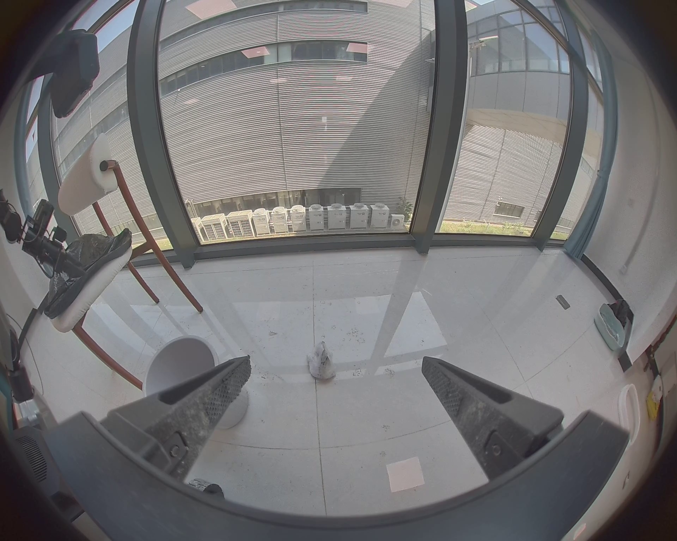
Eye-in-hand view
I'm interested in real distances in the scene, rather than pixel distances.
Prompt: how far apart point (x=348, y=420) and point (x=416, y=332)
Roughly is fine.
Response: about 38 centimetres

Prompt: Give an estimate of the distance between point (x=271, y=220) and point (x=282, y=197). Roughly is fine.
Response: about 16 centimetres

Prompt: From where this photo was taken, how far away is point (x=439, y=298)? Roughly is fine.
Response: about 73 centimetres

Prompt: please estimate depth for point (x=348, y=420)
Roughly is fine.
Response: about 42 centimetres

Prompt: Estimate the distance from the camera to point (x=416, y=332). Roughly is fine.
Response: about 62 centimetres

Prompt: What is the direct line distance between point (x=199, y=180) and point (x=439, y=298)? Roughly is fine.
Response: about 136 centimetres

